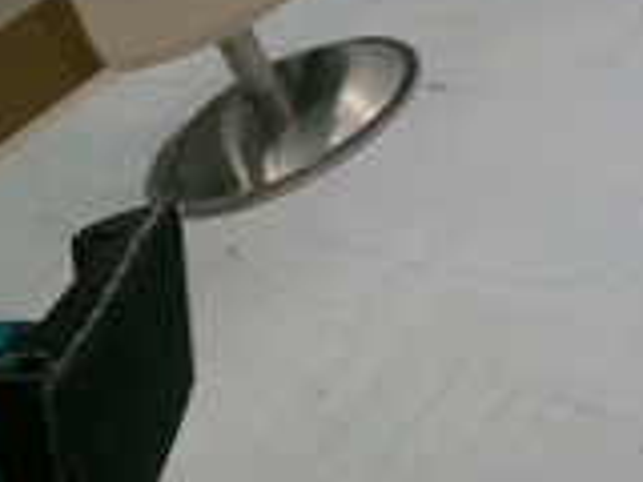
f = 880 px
Distance of point column 126, row 359 from the lens (centimetres)? Answer: 8.4
depth of point column 194, row 463
Give it in centimetres. Answer: 26.1
Depth to point column 70, row 202, please. Give it in centimetres. Answer: 47.2
Tell me the distance from the viewpoint to point column 198, row 202. Give it in centimetres. Answer: 39.1
By what amount is point column 170, row 90 deeper than point column 54, row 275 (centimetres)? Answer: 13.7
How far off is point column 54, row 275 from point column 82, row 38 (centimetres)? Answer: 177.1
Let me check the distance from point column 194, row 463 to point column 170, row 90. Give it in centimetres. Answer: 33.4
